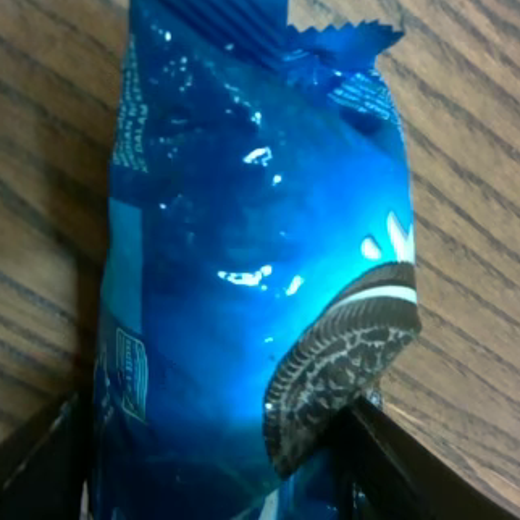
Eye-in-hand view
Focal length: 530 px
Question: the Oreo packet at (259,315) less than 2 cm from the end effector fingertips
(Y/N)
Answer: N

